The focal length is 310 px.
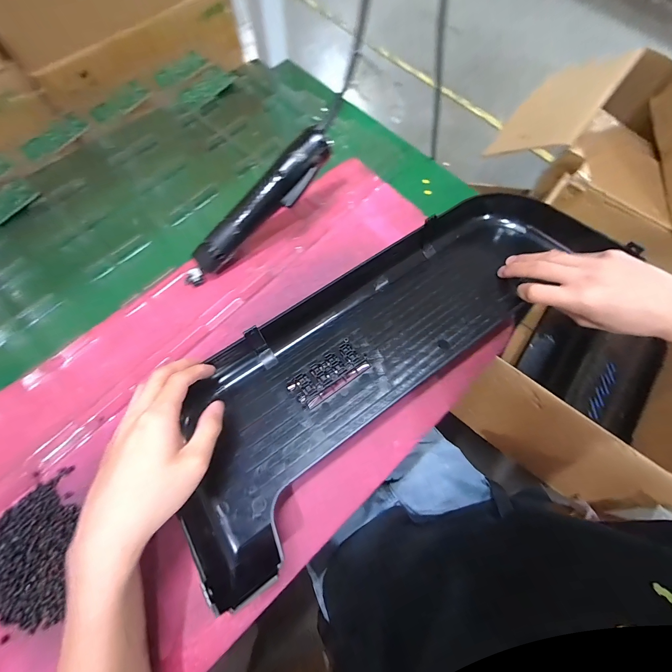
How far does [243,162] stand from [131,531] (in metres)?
0.46

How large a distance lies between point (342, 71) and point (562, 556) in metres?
2.31

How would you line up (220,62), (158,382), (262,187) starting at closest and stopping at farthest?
(158,382) → (262,187) → (220,62)

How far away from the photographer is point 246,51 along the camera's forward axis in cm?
89.1

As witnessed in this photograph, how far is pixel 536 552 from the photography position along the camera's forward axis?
30.5 cm

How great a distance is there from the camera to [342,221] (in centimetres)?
41.8

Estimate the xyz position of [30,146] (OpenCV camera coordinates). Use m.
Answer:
(-0.438, -0.272, 0.451)

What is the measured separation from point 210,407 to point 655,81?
152.3 cm

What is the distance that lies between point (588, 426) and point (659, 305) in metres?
0.41

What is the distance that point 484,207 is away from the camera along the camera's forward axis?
39.7 centimetres

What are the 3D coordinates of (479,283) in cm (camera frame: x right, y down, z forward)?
(17.4, -6.3, 38.2)

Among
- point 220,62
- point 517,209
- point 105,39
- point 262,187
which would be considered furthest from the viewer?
point 220,62

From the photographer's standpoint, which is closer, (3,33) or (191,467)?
(191,467)

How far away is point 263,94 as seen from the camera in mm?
507

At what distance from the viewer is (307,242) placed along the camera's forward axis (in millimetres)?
404

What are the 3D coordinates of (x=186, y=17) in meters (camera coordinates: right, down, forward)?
(-0.374, -0.796, 0.788)

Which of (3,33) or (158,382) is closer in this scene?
(158,382)

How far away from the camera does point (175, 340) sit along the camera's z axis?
34.8cm

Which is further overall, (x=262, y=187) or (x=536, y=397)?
(x=536, y=397)

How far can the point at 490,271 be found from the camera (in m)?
0.38

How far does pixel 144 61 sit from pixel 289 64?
19.50 inches

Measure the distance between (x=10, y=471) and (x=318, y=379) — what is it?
319mm

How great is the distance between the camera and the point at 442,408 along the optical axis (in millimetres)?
346
